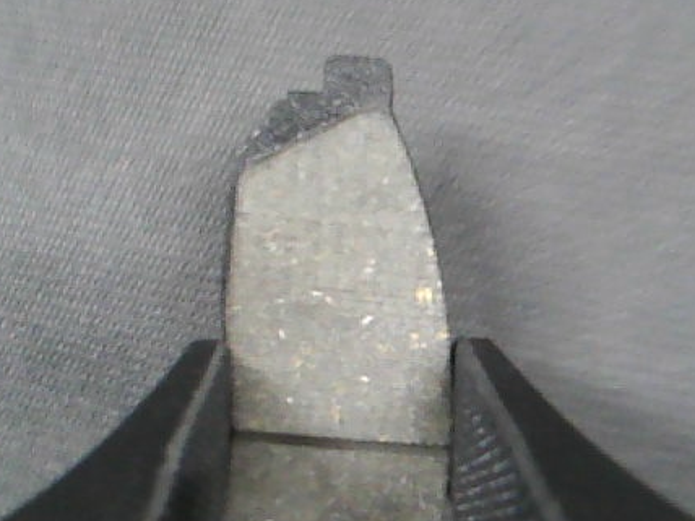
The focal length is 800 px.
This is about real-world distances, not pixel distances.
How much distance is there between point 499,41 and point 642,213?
3.9 cm

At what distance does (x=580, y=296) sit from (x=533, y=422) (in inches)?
2.11

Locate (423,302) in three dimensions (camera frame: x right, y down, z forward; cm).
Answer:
(1.1, 0.6, 11.4)

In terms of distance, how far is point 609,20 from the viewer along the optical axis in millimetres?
137

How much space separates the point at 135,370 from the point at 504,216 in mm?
79

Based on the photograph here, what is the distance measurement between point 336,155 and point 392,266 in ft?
0.058

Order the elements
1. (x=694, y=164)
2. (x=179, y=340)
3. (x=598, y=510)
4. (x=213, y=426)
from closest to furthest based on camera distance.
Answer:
(x=598, y=510) < (x=213, y=426) < (x=694, y=164) < (x=179, y=340)

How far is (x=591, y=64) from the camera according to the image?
0.454 ft

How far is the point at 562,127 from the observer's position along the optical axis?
140 mm

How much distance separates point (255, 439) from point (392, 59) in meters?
0.073

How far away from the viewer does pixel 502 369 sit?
0.350 feet

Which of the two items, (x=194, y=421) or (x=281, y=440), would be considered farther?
(x=281, y=440)

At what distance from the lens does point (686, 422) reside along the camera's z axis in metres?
0.139

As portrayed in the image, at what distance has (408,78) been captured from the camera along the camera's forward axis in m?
0.146

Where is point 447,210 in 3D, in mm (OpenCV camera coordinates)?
(18, -9, 144)

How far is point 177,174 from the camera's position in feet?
0.518

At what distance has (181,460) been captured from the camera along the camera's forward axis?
87mm

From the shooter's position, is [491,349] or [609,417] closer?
[491,349]

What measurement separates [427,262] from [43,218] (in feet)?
0.298

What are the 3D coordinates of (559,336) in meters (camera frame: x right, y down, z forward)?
(0.037, 0.013, 0.143)

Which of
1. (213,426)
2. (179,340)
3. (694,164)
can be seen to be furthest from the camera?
(179,340)

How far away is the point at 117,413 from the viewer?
0.165 metres

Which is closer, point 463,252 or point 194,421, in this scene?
point 194,421
